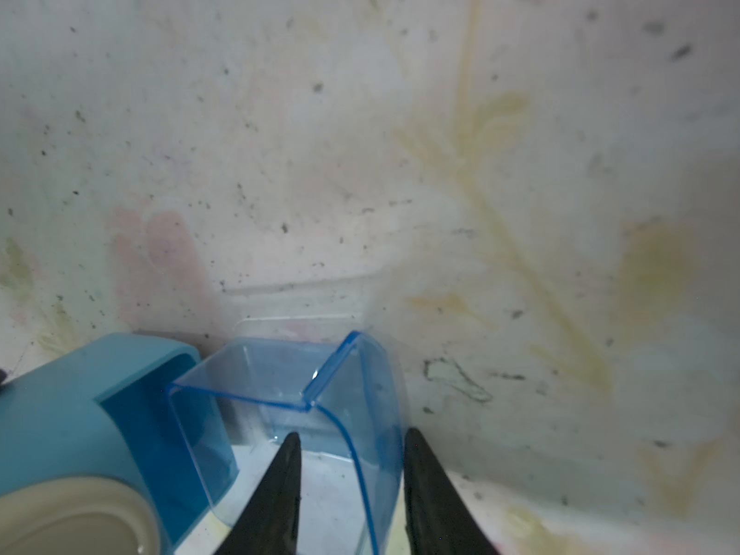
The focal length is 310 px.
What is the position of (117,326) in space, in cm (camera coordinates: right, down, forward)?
(-10.6, 1.9, 12.3)

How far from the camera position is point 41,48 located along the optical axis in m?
0.088

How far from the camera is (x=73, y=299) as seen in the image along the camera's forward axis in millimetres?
126

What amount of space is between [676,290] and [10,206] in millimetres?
218

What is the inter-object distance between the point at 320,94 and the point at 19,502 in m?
0.101

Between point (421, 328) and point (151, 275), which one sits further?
point (151, 275)

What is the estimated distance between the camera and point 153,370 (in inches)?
3.84

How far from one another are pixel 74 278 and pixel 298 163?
0.383 feet

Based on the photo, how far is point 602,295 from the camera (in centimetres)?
7.0

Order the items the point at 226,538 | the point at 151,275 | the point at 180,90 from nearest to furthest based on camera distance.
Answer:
1. the point at 226,538
2. the point at 180,90
3. the point at 151,275

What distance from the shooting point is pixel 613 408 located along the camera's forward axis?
0.255 ft

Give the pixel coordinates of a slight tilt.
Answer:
[274,379]

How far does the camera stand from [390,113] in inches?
2.69

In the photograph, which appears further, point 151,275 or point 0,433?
point 151,275

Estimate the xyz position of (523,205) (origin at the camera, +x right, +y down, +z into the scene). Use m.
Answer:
(0.032, -0.014, 0.068)

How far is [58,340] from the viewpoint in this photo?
14.1 centimetres

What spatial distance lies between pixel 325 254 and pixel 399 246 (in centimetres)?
2.1

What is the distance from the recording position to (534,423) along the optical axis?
0.278 ft
